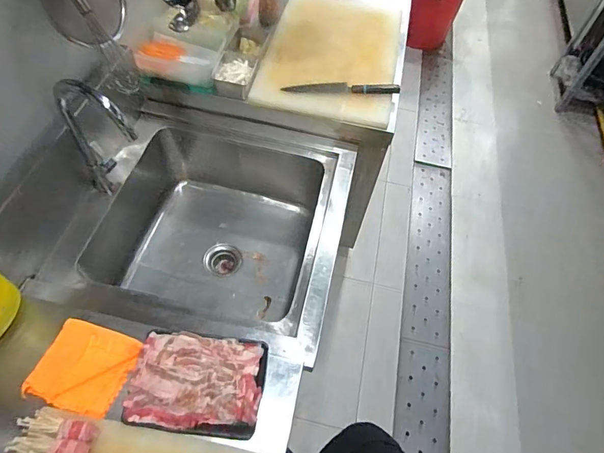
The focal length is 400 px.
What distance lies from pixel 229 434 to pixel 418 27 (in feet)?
8.427

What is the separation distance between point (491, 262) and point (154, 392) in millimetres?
1490

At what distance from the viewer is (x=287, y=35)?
123.5 centimetres

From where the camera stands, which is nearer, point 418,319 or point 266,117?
point 266,117

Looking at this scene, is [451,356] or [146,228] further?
[451,356]

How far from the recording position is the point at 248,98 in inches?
42.79

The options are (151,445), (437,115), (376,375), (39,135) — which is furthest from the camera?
(437,115)

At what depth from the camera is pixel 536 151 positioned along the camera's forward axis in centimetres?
226.9

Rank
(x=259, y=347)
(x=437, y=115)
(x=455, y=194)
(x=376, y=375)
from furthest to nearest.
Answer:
(x=437, y=115) → (x=455, y=194) → (x=376, y=375) → (x=259, y=347)

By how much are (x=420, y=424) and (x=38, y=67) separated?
150.3 cm

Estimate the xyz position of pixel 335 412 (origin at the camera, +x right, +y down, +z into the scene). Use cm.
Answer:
(11.7, 64.0, 137.3)

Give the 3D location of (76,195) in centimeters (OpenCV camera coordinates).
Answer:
(-50.9, -7.0, 90.0)

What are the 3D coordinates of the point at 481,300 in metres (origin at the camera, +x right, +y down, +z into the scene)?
(0.741, 0.306, 1.646)

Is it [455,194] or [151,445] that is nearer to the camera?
[151,445]

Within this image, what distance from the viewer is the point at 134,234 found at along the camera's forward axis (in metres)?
1.145

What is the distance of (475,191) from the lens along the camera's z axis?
198.9cm

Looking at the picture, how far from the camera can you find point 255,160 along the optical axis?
1233mm

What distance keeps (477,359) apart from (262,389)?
45.73 inches

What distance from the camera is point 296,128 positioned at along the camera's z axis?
3.724ft

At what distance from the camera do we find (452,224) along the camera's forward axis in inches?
72.45

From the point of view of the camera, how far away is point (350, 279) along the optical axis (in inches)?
65.19

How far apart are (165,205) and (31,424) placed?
0.720m

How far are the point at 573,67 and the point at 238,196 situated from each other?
7.049ft
